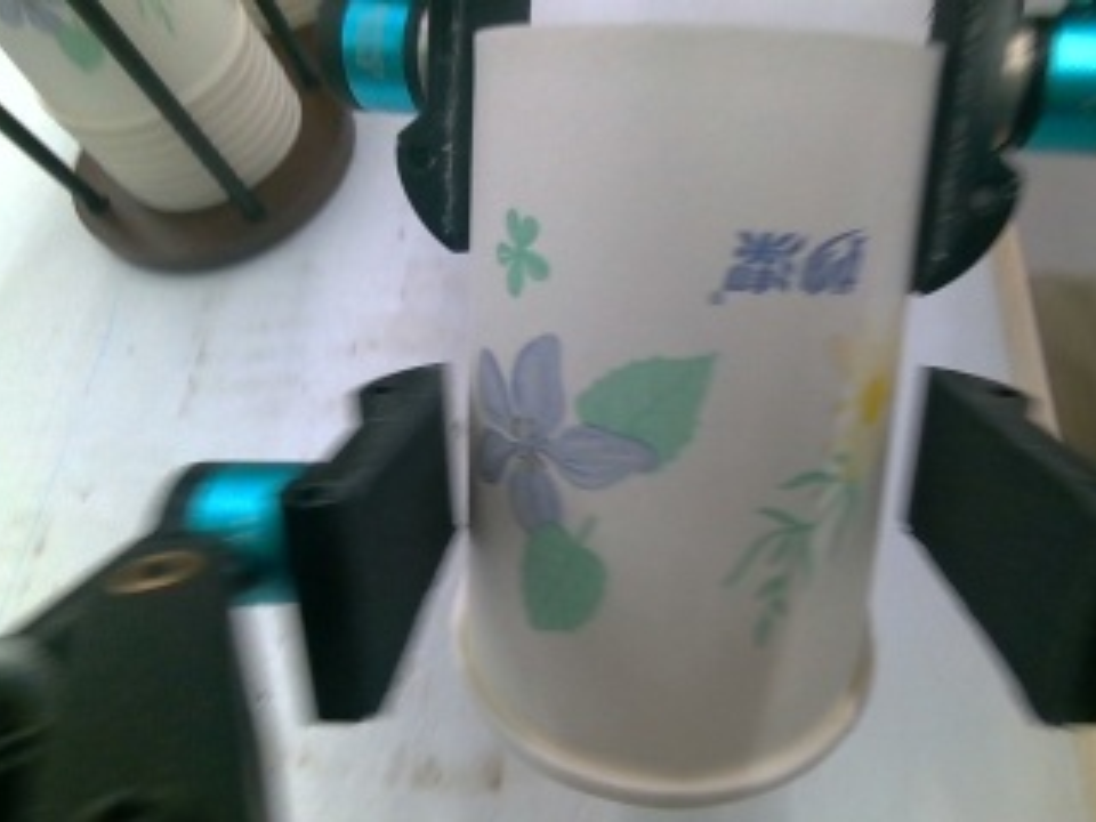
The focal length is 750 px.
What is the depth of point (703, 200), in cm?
7.0
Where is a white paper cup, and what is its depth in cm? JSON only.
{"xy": [693, 214], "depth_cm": 7.0}
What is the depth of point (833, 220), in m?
0.073
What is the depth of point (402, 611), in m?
0.088
